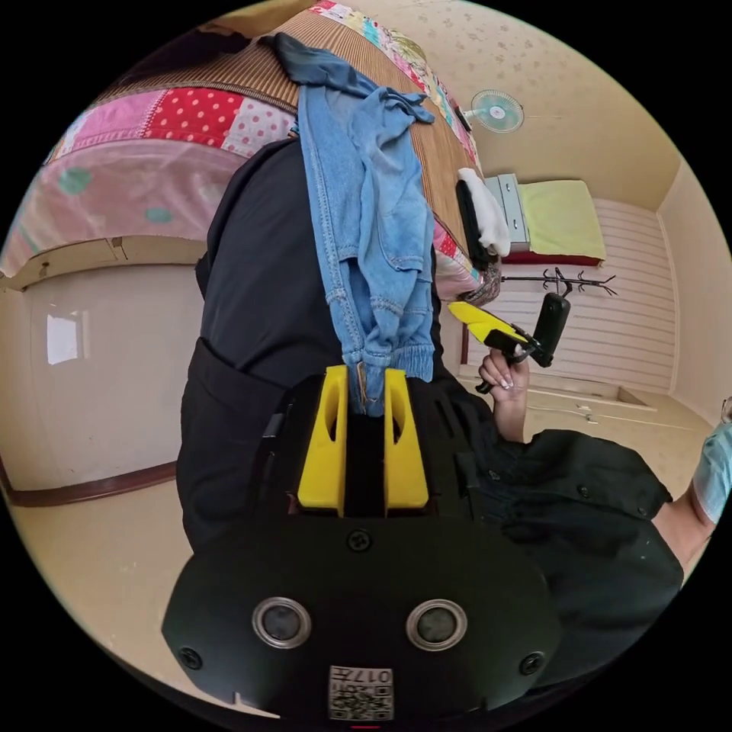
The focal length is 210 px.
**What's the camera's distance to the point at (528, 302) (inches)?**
It's 81.8 inches away.

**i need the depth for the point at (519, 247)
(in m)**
Somewhere near 1.680 meters.

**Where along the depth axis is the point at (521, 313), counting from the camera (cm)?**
Estimated at 216.7 centimeters.

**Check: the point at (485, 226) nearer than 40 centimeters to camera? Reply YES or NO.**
NO.

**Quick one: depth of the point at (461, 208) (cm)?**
Depth: 62.0 centimeters.

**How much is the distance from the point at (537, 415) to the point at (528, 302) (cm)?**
Roughly 174.7 centimeters.

